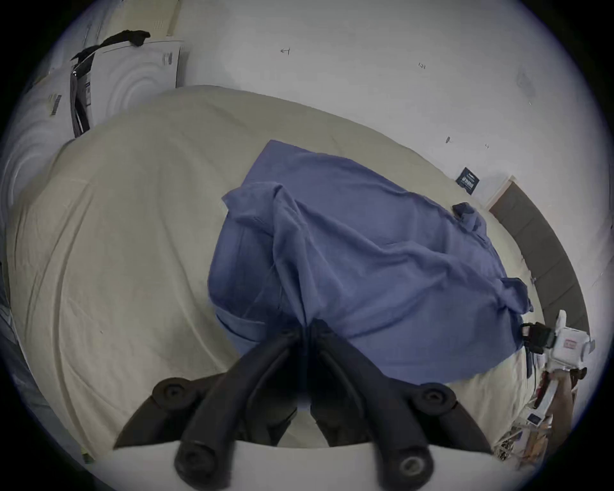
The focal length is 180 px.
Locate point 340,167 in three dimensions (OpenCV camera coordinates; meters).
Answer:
(0.046, -0.112, 0.239)

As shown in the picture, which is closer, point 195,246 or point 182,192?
point 195,246

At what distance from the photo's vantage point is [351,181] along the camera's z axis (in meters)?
0.232

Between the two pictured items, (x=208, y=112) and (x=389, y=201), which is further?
(x=208, y=112)

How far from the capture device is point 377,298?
15.3 cm

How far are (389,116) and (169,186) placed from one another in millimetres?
994

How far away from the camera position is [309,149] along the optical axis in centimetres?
29.1

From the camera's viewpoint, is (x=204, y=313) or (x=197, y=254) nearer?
(x=204, y=313)

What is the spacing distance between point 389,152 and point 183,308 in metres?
0.626

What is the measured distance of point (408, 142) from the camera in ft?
2.558

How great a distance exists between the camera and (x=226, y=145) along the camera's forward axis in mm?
229

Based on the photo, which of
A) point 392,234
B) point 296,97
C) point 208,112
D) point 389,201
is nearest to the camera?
point 392,234

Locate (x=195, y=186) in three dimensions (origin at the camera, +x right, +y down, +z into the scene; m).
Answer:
(-0.119, -0.063, 0.163)

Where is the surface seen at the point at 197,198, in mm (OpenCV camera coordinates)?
(-109, -48, 156)

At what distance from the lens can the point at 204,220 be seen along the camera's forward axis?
5.65 inches

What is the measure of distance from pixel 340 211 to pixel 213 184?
5.62 inches

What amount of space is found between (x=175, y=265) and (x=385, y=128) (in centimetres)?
103.1

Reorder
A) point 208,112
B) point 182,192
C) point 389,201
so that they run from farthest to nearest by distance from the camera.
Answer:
point 208,112
point 389,201
point 182,192

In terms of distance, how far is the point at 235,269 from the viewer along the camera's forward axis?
0.129m

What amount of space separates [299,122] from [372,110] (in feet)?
1.903

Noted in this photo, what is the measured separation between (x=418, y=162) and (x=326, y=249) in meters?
0.704

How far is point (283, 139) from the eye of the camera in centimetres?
29.3

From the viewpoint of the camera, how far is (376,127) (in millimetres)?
763
